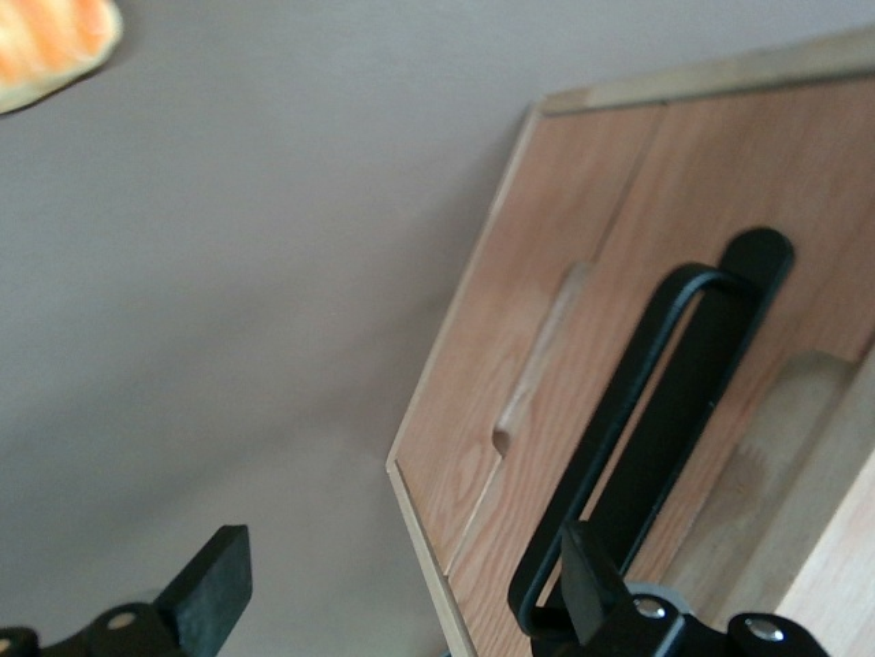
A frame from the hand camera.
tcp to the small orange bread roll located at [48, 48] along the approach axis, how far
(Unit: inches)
6.9 in
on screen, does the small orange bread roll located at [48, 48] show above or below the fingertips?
above
